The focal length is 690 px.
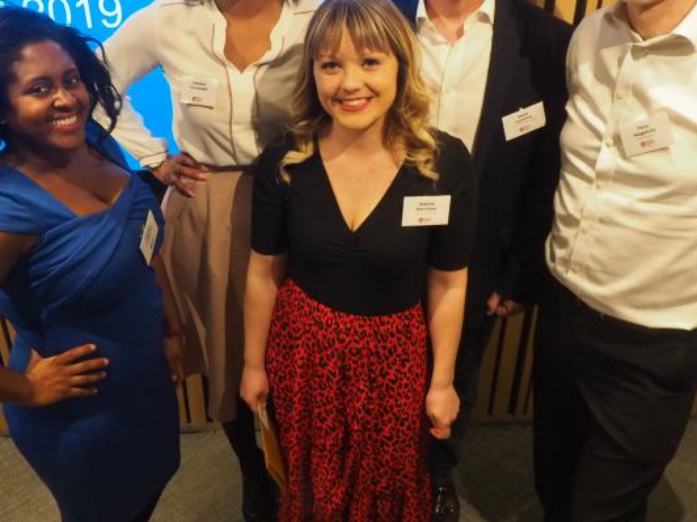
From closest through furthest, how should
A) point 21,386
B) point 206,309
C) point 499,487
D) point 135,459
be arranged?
1. point 21,386
2. point 135,459
3. point 206,309
4. point 499,487

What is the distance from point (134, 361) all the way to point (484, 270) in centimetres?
103

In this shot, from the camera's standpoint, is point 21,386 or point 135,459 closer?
point 21,386

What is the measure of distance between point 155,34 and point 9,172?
28.5 inches

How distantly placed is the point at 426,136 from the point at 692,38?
0.56 m

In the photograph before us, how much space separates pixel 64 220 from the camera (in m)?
1.34

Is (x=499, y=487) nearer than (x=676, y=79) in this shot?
No

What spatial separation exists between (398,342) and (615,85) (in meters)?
0.77

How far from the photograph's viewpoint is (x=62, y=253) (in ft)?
4.41

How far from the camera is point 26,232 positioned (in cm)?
128

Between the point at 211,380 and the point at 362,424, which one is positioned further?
the point at 211,380

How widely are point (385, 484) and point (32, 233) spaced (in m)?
1.09

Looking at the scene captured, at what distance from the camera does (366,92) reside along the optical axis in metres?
1.47

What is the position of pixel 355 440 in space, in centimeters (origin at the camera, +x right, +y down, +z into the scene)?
(1, 46, 178)

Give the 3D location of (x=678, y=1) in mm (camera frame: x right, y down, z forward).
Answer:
(689, -547, 1528)

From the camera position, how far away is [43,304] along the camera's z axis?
1404 mm

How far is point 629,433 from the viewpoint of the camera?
6.03 feet

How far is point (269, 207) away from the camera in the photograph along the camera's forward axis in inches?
63.8

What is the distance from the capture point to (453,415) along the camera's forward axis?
178cm

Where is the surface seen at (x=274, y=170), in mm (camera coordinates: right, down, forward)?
(-174, -211, 1601)

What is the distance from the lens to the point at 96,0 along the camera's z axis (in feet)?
6.96

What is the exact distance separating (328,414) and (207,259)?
1.91 ft

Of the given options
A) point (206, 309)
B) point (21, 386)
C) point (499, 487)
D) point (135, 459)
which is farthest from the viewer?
point (499, 487)
